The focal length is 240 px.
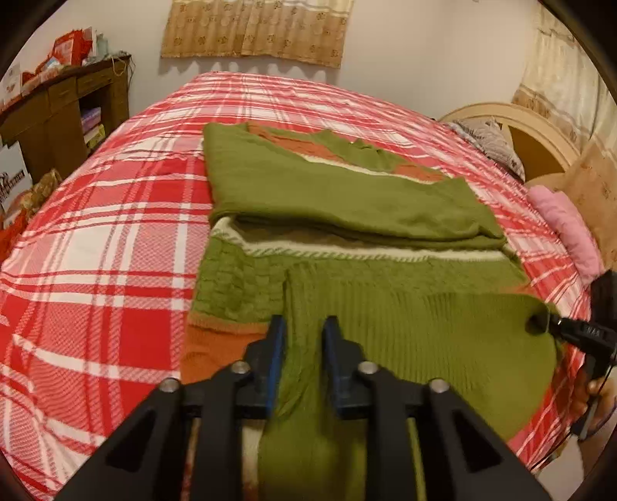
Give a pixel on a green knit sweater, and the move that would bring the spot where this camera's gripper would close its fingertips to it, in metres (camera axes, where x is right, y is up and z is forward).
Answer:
[347, 200], offset (0.037, 0.082, 0.047)

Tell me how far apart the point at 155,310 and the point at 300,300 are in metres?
0.08

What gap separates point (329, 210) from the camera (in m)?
0.15

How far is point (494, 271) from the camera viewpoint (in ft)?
0.65

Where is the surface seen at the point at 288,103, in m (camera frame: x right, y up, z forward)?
(-0.027, 0.371, 0.462)

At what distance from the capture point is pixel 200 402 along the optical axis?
61 mm

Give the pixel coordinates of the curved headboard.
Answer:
(513,123)

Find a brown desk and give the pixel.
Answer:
[65,100]

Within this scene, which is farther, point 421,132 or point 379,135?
point 421,132

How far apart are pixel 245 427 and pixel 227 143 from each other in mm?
211

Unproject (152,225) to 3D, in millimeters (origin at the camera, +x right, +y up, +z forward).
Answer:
(-100, 25, 137)

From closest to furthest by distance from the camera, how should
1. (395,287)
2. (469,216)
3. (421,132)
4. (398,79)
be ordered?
(395,287)
(469,216)
(421,132)
(398,79)

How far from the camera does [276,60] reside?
4.363ft

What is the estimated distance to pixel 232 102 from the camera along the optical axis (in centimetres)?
39.3

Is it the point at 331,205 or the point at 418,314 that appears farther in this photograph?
the point at 331,205

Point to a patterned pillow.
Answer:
[490,139]

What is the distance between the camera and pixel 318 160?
24.4 cm

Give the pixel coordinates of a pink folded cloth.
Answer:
(567, 227)

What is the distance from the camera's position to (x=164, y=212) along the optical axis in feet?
0.48

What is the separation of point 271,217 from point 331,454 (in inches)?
5.24

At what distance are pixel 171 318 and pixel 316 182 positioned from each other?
143 mm

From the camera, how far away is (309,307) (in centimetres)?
12.2
